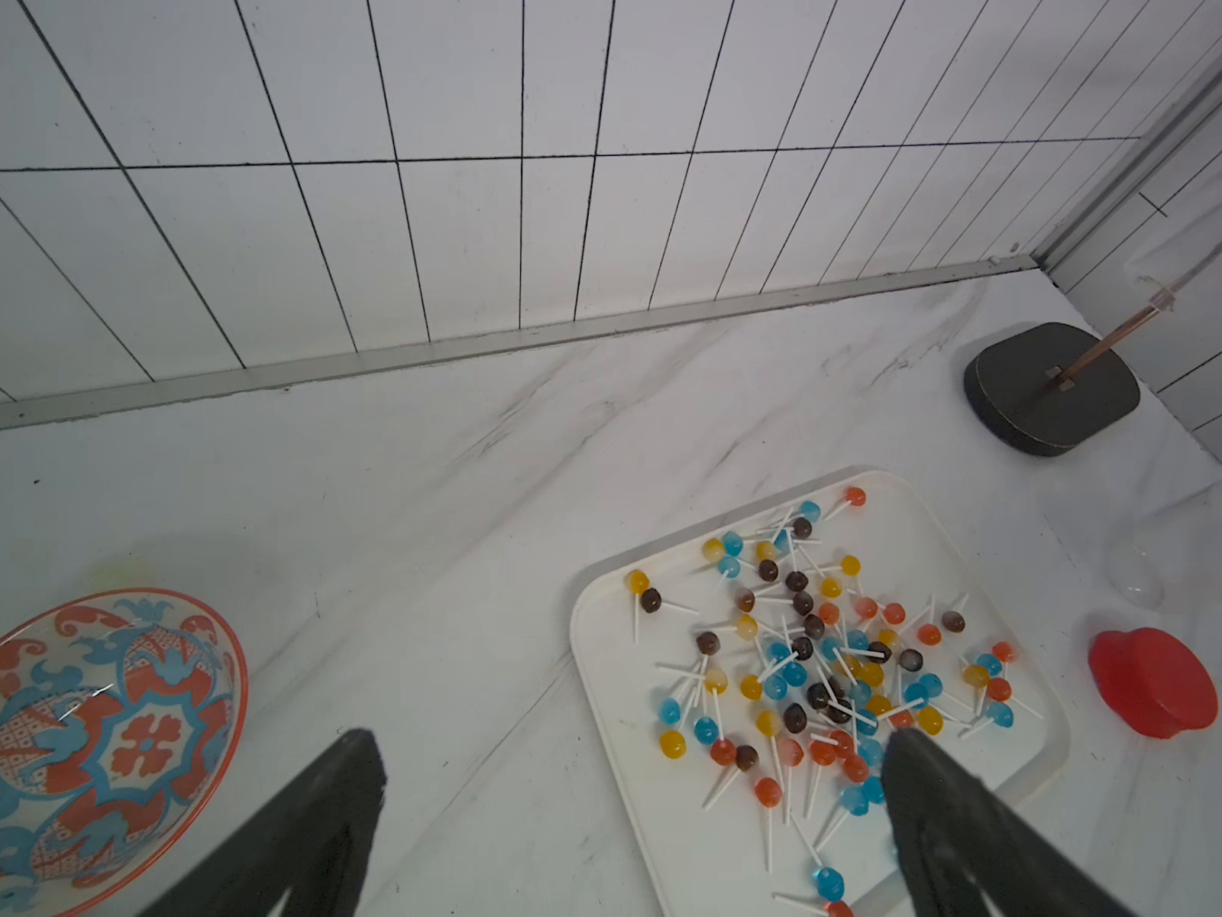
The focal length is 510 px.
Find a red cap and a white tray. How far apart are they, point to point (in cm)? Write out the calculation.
Red cap: pixel (1153, 682), depth ≈ 35.7 cm
White tray: pixel (699, 848), depth ≈ 28.2 cm
Difference across the image ≈ 33.1 cm
Depth difference = 35.7 − 28.2 = 7.5 cm
Total distance = √(difference across the image² + depth difference²) = √(33.1² + 7.5²) = 33.9 cm
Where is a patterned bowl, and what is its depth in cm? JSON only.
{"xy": [63, 759], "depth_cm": 23.7}
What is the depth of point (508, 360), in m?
0.42
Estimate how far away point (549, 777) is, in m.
0.29
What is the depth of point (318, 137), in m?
0.29
